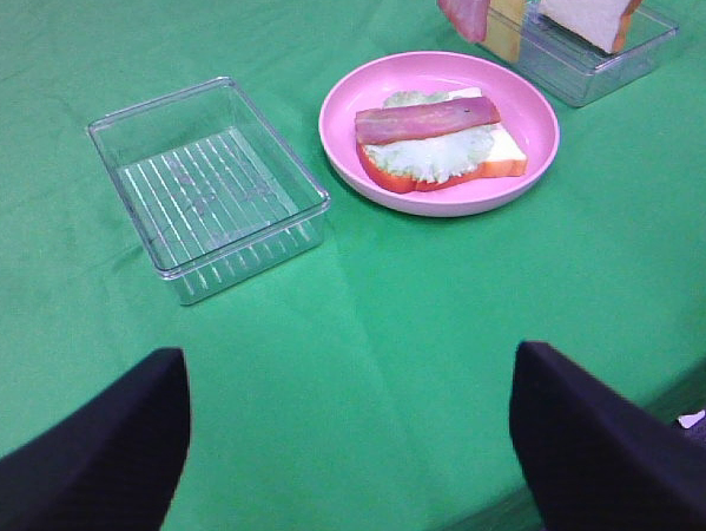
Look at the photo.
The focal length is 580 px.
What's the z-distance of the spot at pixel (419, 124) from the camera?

Approximately 50.9 cm.

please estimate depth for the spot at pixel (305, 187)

The depth is 45.5 cm.

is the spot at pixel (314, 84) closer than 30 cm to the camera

no

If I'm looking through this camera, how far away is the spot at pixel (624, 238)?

Close to 46.8 cm.

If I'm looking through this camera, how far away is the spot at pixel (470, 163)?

The depth is 48.7 cm.

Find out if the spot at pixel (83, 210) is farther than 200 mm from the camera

yes

